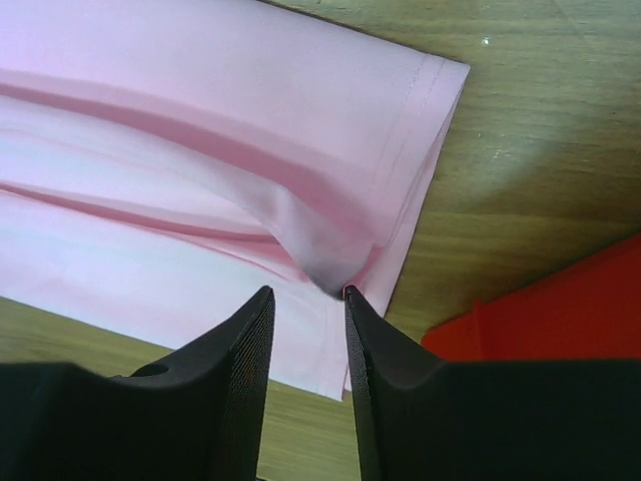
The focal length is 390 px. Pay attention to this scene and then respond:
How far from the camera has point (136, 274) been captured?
0.844ft

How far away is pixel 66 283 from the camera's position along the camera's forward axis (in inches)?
11.11

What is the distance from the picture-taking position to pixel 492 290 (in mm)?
196

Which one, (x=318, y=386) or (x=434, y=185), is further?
(x=318, y=386)

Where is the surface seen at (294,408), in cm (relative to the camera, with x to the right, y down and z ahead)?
(-2.1, 12.3, 29.2)

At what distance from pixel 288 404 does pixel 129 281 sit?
5.64 inches

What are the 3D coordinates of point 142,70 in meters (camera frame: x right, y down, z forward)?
(-0.083, -0.079, 0.179)

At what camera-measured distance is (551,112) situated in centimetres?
14.8

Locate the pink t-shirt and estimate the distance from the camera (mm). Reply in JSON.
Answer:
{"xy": [200, 121], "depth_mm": 186}

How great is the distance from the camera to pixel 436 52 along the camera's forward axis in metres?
0.147

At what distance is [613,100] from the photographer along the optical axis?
14.1 centimetres

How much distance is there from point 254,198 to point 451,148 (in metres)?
0.092

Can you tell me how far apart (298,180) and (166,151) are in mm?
70

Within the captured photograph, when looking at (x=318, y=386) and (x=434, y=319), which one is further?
(x=318, y=386)

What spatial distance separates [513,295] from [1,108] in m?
0.279

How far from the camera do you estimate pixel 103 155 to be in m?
0.212

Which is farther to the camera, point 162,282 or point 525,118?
point 162,282

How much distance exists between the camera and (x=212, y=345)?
90mm
